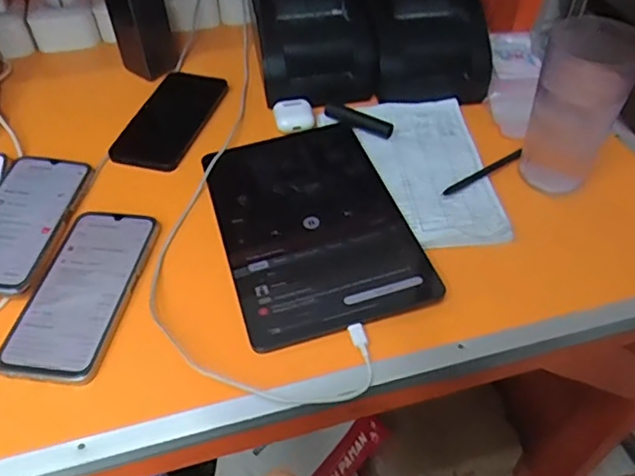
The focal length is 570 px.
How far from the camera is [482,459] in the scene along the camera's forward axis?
96.9cm

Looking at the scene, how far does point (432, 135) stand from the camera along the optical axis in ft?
1.89

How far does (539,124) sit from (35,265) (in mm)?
481

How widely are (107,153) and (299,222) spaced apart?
0.23 m

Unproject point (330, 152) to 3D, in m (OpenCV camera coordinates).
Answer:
(0.014, -0.091, 0.610)

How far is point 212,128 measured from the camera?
2.100 ft

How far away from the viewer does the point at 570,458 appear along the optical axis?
3.150 feet

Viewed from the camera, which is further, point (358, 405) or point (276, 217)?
point (276, 217)

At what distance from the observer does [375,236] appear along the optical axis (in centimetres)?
51.0

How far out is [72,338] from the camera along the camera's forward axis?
452 mm

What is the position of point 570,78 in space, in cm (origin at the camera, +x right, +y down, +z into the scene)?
(22.3, -14.1, 50.5)

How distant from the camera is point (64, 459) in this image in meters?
0.40

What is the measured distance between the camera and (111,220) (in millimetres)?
544

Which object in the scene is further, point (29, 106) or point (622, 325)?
point (29, 106)

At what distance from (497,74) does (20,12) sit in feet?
2.06

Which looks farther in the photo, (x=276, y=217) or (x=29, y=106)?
(x=29, y=106)

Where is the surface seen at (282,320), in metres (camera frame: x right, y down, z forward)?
(-0.028, 0.066, 0.460)

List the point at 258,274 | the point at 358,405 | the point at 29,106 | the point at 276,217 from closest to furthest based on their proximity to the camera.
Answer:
1. the point at 358,405
2. the point at 258,274
3. the point at 276,217
4. the point at 29,106

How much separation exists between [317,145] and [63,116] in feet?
1.01

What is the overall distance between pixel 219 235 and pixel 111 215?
11.3cm

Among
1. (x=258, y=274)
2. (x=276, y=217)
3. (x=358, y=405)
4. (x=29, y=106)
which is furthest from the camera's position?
(x=29, y=106)

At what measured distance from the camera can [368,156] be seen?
60.3 cm

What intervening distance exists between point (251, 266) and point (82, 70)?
423mm
